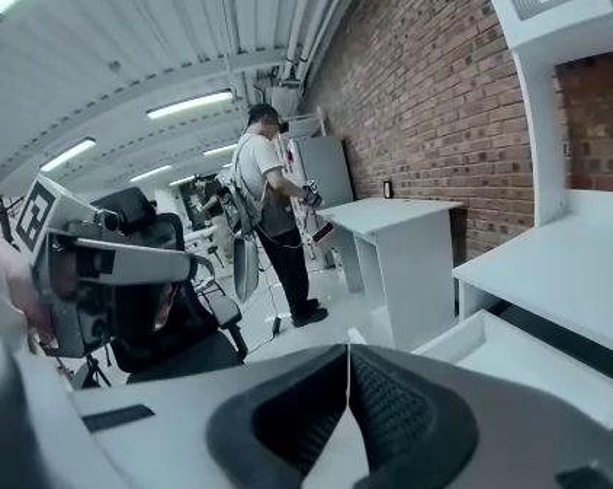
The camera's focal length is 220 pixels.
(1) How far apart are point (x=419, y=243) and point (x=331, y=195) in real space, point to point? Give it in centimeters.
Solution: It comes to 150.8 centimeters.
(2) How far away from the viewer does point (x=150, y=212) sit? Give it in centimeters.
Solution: 88.4 centimeters or so.
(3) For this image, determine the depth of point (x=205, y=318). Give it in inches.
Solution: Point (x=205, y=318) sits about 38.2 inches away.
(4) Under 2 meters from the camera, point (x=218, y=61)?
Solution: nope
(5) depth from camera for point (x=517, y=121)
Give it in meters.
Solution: Close to 0.563 meters.
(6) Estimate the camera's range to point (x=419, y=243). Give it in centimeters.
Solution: Approximately 102.0 centimeters.
